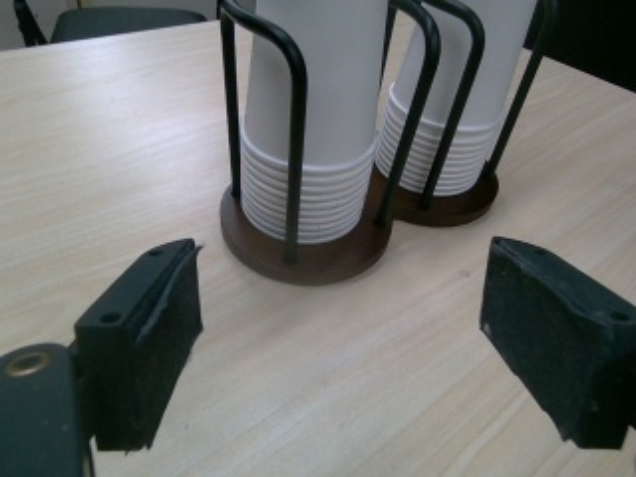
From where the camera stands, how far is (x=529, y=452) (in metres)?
0.190

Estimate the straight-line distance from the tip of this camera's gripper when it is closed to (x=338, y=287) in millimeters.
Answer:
132

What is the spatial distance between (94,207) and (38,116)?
0.133 m

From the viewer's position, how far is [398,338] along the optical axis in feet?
0.736

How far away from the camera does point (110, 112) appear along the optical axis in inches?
13.85

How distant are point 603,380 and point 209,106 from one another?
0.365 m

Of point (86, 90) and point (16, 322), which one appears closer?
point (16, 322)

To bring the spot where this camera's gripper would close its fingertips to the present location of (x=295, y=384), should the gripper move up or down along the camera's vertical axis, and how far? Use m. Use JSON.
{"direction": "down", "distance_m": 0.060}

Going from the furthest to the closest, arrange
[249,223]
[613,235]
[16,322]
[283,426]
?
[613,235] → [249,223] → [16,322] → [283,426]

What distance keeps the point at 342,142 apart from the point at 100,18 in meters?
1.184

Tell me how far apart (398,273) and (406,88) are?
11.4 centimetres

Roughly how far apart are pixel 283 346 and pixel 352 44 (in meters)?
0.142

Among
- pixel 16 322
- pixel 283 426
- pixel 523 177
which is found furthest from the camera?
pixel 523 177

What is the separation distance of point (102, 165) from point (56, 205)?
0.047 meters

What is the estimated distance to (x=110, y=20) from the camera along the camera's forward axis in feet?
3.595

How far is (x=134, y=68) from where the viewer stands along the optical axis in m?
0.414

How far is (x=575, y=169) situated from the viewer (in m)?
0.362

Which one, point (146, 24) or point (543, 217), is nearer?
point (543, 217)

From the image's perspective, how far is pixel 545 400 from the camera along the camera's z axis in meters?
0.080

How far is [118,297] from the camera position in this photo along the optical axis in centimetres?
7.2

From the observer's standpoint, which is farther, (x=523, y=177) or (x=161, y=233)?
(x=523, y=177)

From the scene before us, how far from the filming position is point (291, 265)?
0.778 ft

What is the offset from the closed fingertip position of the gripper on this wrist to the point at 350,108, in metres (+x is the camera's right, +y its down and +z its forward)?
(0.010, -0.068, 0.088)

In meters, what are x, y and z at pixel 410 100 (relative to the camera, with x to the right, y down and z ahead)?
(0.056, -0.085, 0.267)

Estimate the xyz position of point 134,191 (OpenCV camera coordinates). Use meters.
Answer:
(-0.123, -0.031, 0.283)

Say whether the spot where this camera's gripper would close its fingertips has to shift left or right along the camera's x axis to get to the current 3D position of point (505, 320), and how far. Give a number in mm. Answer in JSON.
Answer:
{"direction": "right", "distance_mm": 35}

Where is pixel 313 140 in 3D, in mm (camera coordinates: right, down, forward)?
(-3, -47, 205)
